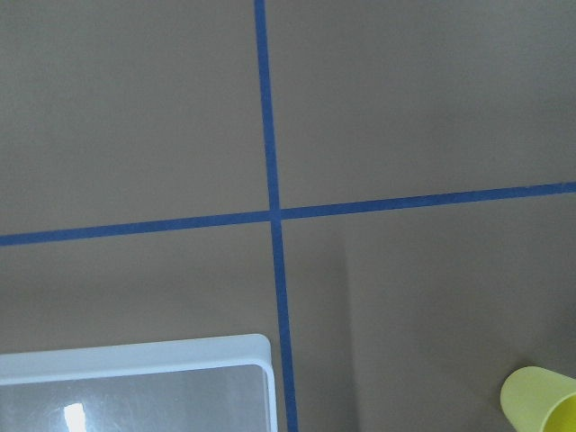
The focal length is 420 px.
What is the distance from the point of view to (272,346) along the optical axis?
384 mm

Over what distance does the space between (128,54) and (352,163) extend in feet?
0.753

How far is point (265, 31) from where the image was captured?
386 millimetres

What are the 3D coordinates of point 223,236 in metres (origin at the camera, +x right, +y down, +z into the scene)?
(-0.059, 0.016, 0.384)

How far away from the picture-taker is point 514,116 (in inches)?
15.13

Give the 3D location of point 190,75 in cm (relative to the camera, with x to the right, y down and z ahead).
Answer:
(-9.0, -13.2, 38.6)

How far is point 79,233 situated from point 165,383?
159 mm

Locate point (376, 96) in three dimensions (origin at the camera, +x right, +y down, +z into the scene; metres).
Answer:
(0.081, -0.112, 0.385)

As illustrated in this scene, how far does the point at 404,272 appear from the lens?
1.258 ft

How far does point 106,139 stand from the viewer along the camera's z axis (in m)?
0.385

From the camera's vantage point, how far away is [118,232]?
385mm

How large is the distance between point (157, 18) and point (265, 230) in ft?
0.721

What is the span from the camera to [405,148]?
1.262ft

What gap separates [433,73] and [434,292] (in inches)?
7.91

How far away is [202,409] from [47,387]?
0.477ft

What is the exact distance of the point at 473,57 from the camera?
385 mm

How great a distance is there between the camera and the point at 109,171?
0.385 metres

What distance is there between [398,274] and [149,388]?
25.0 cm
